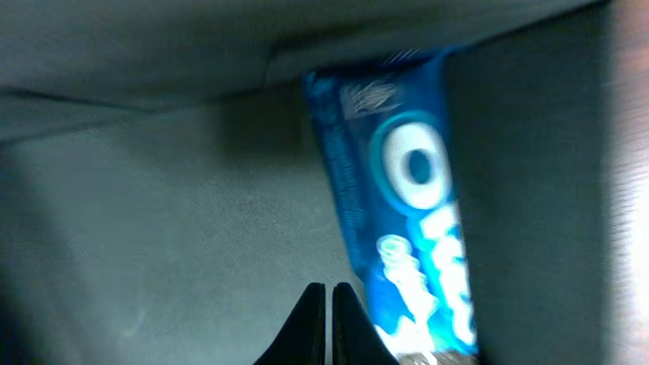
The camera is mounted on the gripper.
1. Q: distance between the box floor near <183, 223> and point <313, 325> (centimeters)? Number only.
9.0
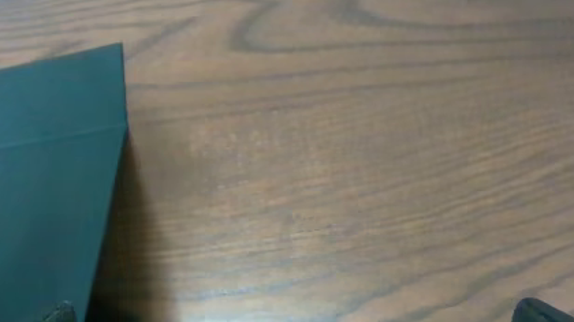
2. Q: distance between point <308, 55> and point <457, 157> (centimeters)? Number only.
14.5
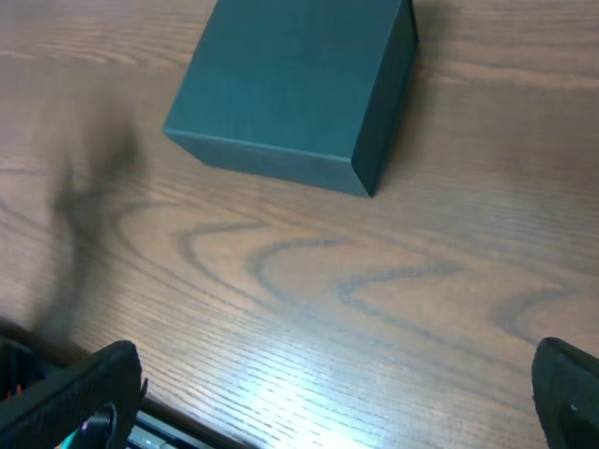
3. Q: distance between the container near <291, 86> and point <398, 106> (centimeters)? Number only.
11.1
